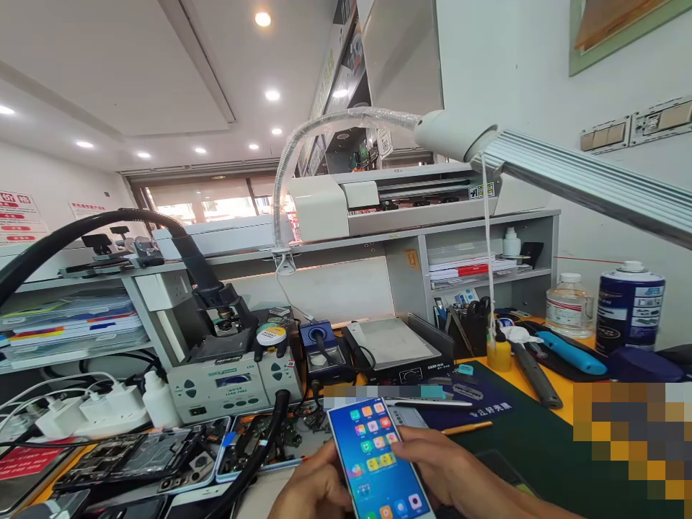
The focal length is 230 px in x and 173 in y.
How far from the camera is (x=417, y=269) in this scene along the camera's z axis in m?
0.497

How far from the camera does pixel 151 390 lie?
34.5 cm

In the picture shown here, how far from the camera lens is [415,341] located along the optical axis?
475mm

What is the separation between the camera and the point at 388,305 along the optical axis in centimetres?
67.9

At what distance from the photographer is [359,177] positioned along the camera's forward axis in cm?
42.5

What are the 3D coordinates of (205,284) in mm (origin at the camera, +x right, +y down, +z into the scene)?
(-233, 55, 365)

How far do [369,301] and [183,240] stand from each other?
500 millimetres

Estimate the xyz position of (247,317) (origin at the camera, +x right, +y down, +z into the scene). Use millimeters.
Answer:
(-184, 143, 416)

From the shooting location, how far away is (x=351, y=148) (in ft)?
6.123

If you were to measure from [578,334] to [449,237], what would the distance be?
0.392 m

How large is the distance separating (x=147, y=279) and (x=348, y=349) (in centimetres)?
41.8

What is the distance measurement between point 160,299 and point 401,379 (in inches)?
18.05

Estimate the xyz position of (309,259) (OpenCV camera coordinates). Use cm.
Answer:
(-10.1, -0.2, 61.2)

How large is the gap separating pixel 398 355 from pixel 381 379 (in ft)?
0.204

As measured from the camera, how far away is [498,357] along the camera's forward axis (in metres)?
0.430

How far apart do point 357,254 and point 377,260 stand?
6.1 centimetres

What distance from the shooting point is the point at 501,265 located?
51.9cm

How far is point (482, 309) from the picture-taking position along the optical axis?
454 millimetres
